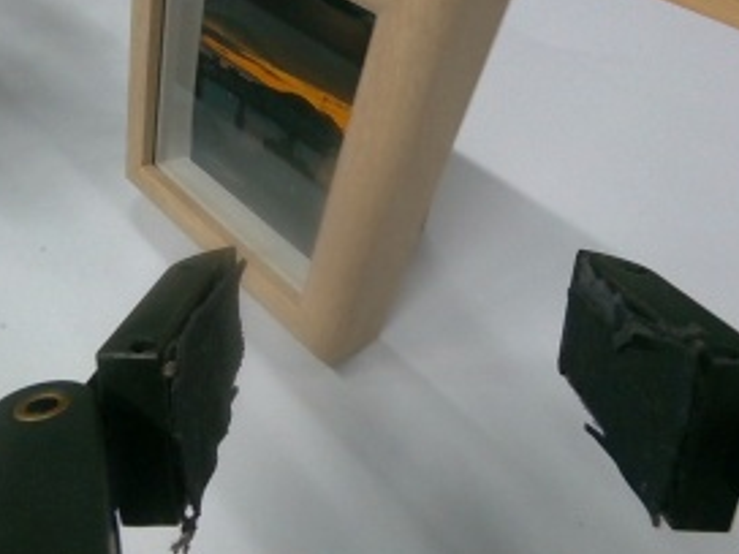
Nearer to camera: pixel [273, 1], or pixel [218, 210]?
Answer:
pixel [273, 1]
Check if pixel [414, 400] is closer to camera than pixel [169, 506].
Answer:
No.
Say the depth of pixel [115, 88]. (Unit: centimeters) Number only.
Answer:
28.9
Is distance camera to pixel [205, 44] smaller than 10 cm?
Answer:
No.
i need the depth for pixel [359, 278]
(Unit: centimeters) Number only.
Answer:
17.4
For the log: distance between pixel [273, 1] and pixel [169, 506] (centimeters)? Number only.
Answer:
13.9
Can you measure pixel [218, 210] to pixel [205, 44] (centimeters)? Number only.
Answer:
5.5
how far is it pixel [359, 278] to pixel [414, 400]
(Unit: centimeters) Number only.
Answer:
4.7
